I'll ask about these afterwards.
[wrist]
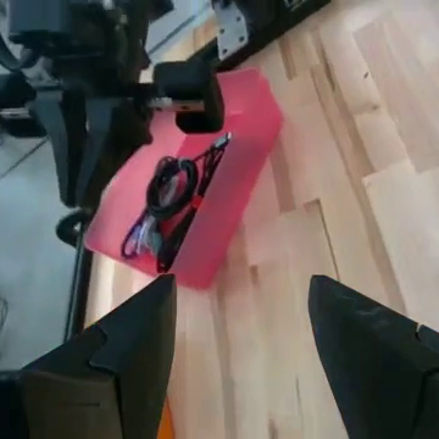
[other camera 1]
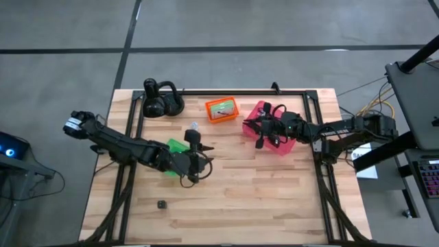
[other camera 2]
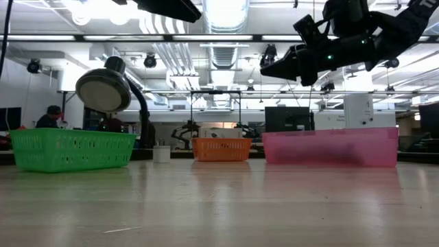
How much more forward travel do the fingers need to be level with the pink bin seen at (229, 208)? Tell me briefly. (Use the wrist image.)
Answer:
324mm forward.
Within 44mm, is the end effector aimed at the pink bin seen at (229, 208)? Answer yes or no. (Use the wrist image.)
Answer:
no
